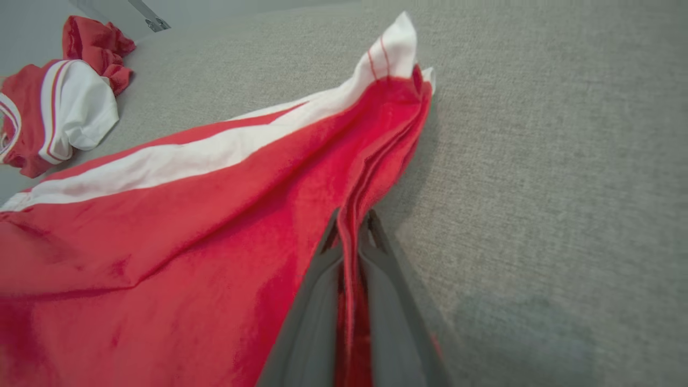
### how far between the spot at (130, 369) and the shorts at (215, 215)
Use a full sentence.
Measured in 3D, the distance from the spot at (130, 369) to the shorts at (215, 215) is 7.2 cm.

### Now determine: the spot at (445, 197) or the spot at (540, 354), which is farther from the camera? Use a full sentence.
Between the spot at (445, 197) and the spot at (540, 354), the object deeper in the scene is the spot at (445, 197).

### Guess how far the spot at (602, 288) is from the lens. Use a full sentence.
From the viewpoint of this photo, the spot at (602, 288) is 7.9 cm away.

### How far does the camera sit from the shorts at (215, 215)? Use a full sentence.
Looking through the camera, the shorts at (215, 215) are about 12.7 cm away.

### How far from the spot at (445, 197) is the spot at (294, 270)? Use a full sentence.
The 3D distance between the spot at (294, 270) and the spot at (445, 197) comes to 6.8 cm.

### Identify whichever of the spot at (276, 198) and the spot at (595, 212) lies farther from the camera. Use a full sentence.
Comparing the spot at (276, 198) with the spot at (595, 212), the object at greater depth is the spot at (276, 198).

### Estimate the distance from the camera to the spot at (294, 270). Use a full sentence.
Measured from the camera, the spot at (294, 270) is 10.5 cm away.

